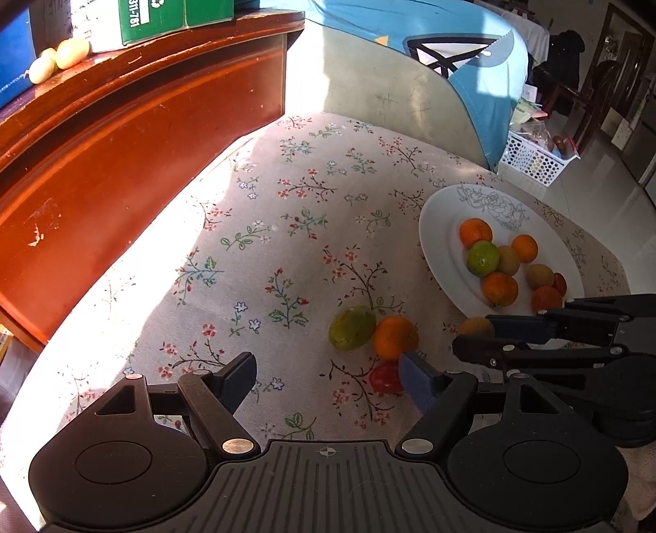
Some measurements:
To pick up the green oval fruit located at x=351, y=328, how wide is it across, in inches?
My estimate is 1.4 inches.
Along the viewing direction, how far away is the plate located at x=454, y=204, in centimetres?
Roughly 29.5 centimetres from the viewpoint.
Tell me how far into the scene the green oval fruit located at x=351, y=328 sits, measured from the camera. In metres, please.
Maybe 0.198 metres.
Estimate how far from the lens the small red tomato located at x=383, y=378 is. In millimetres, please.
Around 185 millimetres.
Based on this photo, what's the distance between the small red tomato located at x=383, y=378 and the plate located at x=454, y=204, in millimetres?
Roughly 204 millimetres.
